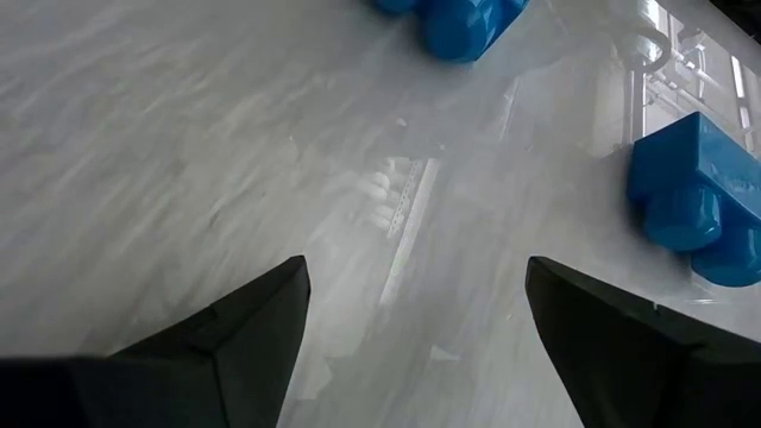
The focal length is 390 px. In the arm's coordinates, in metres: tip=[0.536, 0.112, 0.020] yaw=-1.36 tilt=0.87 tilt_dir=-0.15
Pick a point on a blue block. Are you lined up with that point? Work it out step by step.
Blue block: at (697, 195)
Going straight down, the gripper lands at: (394, 291)
Offset right in the picture ≈ 0.131 m
Offset up in the picture ≈ 0.047 m
Picture right, in the arm's axes = (cos(yaw), sin(yaw)) = (cos(-1.36), sin(-1.36)) = (0.209, -0.978)
Picture up, in the arm's axes = (-sin(yaw), cos(yaw)) = (0.978, 0.209)
Move = offset right × picture right + offset up × picture up = 0.131 × (0.209, -0.978) + 0.047 × (0.978, 0.209) = (0.073, -0.118) m
Target = tip + move = (0.536, 0.112) + (0.073, -0.118) = (0.609, -0.006) m
Distance to move = √(0.073² + (-0.118)²) = 0.139 m
Lined up (within 0.02 m)? 0.139 ≥ 0.02, so no
